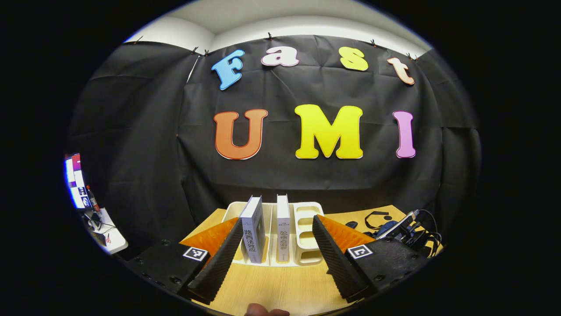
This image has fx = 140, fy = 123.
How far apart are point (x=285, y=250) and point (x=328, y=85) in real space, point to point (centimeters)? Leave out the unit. 78.1
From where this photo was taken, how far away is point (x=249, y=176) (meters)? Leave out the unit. 0.651
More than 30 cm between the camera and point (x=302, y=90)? yes
